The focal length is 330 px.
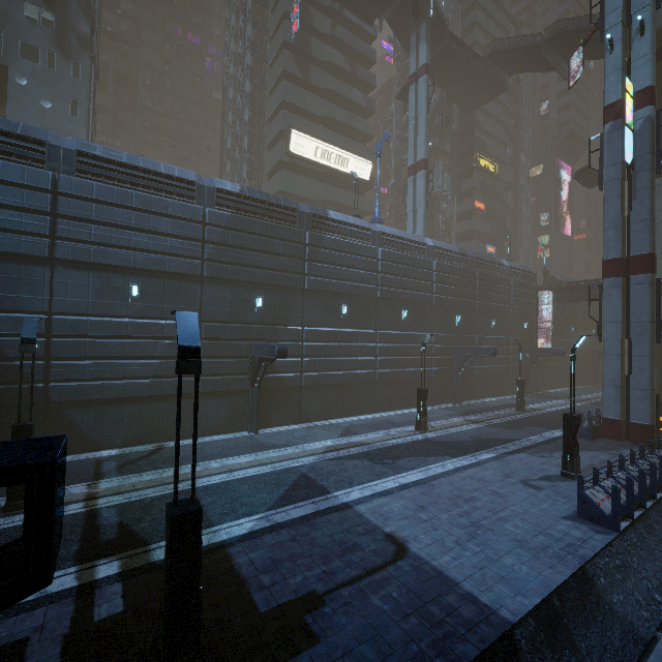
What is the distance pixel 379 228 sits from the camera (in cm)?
2480

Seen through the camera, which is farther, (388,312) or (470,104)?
(470,104)

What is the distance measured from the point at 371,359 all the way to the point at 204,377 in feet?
37.1

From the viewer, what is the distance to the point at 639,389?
17.6 metres

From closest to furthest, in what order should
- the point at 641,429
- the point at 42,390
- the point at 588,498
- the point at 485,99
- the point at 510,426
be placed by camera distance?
the point at 588,498, the point at 42,390, the point at 641,429, the point at 510,426, the point at 485,99

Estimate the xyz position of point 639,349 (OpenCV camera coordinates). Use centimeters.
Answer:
(1651, 97, 1770)

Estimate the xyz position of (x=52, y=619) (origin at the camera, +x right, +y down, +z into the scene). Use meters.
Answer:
(-5.09, 5.26, 6.04)

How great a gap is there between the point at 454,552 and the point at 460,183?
1999 inches

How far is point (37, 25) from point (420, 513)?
131 feet

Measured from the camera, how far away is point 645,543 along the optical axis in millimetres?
9680

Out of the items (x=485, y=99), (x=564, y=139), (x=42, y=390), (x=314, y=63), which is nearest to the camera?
(x=42, y=390)

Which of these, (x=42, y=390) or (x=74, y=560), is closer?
(x=74, y=560)

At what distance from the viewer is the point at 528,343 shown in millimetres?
35469

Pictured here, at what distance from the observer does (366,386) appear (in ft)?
76.6

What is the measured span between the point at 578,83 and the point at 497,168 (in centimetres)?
3530

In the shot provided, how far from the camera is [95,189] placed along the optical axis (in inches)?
575

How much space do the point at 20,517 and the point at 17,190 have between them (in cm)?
1212

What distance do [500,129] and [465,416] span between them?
4897cm

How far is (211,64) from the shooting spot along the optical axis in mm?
55656

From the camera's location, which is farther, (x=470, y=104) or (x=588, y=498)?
(x=470, y=104)

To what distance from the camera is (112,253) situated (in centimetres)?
1494

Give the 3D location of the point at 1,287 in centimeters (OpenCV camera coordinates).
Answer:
(-1302, -174, 1309)

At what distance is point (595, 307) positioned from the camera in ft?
150
